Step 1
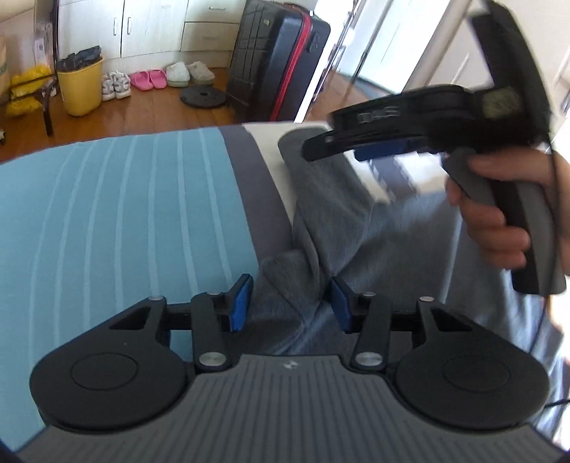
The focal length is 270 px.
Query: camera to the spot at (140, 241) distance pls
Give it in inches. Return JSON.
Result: {"answer_in": 6.0}
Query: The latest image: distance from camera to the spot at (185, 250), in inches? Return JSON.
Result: {"answer_in": 6.3}
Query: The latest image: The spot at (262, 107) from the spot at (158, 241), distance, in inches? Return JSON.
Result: {"answer_in": 32.6}
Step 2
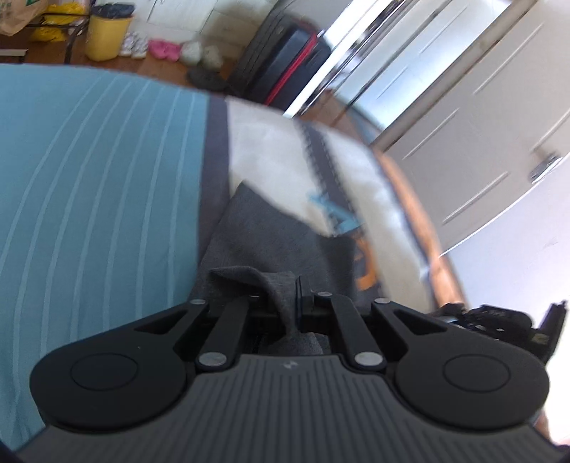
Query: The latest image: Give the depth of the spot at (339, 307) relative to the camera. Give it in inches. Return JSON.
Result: {"answer_in": 3.6}
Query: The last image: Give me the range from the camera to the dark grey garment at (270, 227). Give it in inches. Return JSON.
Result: {"answer_in": 10.1}
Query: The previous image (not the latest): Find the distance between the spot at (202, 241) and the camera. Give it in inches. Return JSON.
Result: {"answer_in": 6.6}
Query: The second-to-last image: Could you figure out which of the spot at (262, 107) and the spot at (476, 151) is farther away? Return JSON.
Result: {"answer": "spot at (262, 107)"}
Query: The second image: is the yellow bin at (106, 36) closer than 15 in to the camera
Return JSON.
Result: {"answer": false}
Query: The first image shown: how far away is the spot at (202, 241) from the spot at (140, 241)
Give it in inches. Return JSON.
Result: {"answer_in": 1.7}
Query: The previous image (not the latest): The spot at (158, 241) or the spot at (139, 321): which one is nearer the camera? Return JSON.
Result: {"answer": "spot at (139, 321)"}
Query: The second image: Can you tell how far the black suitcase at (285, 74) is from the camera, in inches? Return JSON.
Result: {"answer_in": 34.3}
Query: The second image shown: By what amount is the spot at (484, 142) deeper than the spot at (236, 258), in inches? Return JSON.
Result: {"answer_in": 39.2}
